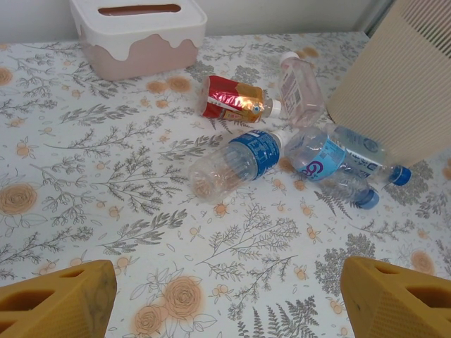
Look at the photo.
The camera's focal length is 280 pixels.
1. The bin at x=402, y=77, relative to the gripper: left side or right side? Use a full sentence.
Measured against the claw, the bin at x=402, y=77 lies right.
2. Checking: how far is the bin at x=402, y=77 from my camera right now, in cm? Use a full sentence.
The camera sees the bin at x=402, y=77 at a depth of 40.2 cm.
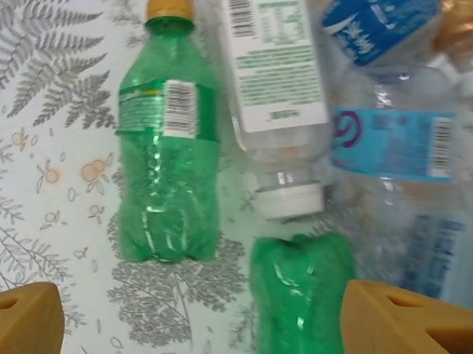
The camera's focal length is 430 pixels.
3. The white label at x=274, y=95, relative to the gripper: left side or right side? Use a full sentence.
Measured against the claw, the white label at x=274, y=95 lies right.
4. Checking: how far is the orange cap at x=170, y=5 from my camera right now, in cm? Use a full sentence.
The camera sees the orange cap at x=170, y=5 at a depth of 25.5 cm.
